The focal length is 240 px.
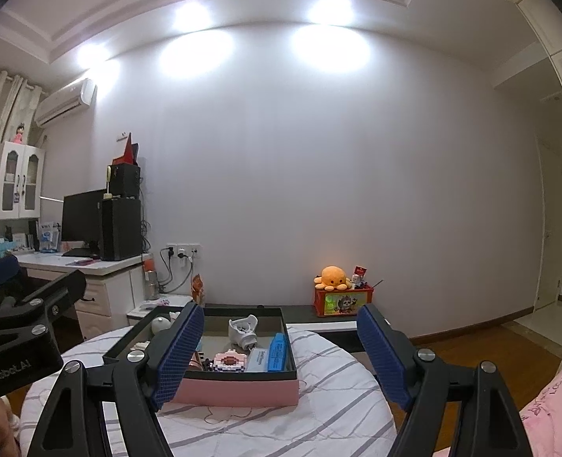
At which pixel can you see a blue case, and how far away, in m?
(278,352), 0.331 m

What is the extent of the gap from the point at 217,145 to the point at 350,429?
1.59m

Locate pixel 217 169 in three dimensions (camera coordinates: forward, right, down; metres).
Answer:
(1.498, -0.408, -0.379)

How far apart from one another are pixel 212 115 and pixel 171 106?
351mm

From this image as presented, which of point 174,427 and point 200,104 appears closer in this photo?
point 174,427

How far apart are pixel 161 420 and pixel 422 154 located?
1932 millimetres

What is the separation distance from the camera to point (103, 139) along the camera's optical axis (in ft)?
4.87

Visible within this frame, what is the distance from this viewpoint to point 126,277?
117.5 cm

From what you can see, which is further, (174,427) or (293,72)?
(293,72)

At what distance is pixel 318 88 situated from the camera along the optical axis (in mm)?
1491

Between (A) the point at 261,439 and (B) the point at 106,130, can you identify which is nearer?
(A) the point at 261,439

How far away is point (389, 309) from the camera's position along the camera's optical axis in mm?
1537

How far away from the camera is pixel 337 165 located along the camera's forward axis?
4.951 ft

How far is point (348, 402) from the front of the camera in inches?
10.03

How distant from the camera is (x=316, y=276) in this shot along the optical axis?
1.47 m

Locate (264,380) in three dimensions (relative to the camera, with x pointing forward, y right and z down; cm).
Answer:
(25.5, -2.0, 18.4)

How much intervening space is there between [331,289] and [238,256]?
0.61 metres

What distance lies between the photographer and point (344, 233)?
1.52m
